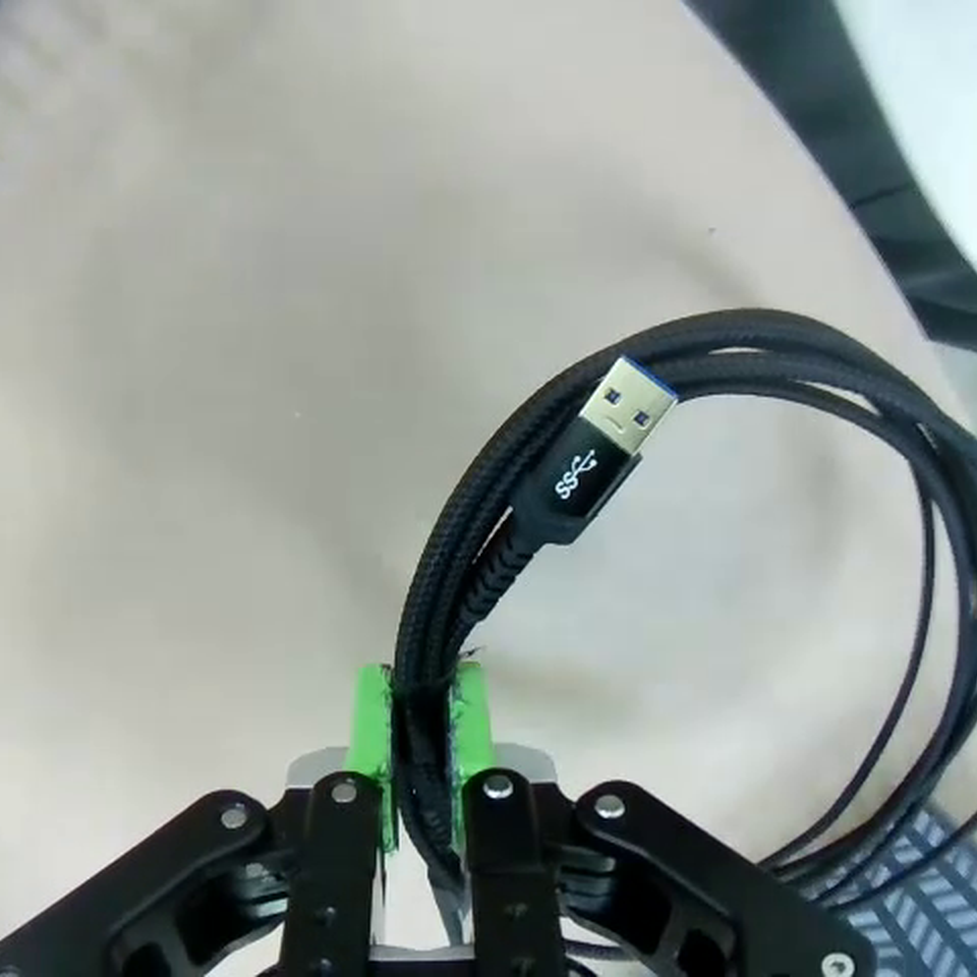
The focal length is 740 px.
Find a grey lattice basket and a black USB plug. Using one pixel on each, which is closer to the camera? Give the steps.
Grey lattice basket: pixel (965, 921), depth ≈ 18.8 cm
Black USB plug: pixel (593, 452), depth ≈ 11.4 cm
Comparison: 11.4 < 18.8
Closer: black USB plug
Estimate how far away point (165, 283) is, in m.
0.207
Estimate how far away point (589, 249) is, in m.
0.205
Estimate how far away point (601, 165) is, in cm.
19.8
